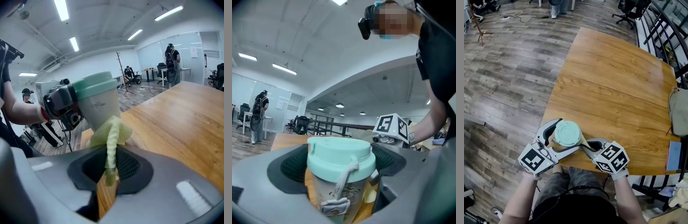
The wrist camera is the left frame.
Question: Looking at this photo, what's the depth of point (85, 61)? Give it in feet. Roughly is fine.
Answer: roughly 11 ft

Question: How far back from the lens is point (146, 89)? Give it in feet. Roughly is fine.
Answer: roughly 9 ft

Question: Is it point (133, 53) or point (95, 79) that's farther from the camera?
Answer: point (133, 53)

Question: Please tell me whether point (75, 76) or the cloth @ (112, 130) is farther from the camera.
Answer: point (75, 76)

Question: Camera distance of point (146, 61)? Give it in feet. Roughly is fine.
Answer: roughly 12 ft

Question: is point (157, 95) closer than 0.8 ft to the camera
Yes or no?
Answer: no

